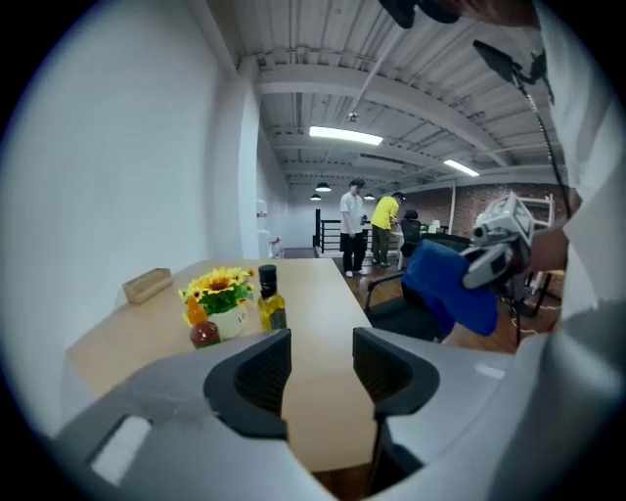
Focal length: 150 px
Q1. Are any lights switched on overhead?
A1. Yes, bright lights are glowing on the ceiling.

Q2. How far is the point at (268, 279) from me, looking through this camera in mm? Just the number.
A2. 264

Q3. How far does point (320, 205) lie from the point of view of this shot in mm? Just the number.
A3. 5291

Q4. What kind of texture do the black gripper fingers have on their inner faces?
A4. They have a ridged, ribbed texture.

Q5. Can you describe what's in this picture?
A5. A gripper points over a light wooden table holding a pot of yellow flowers, two bottles and a small tan box, with a robotic arm and blue object to the right and two people standing farther back in the room.

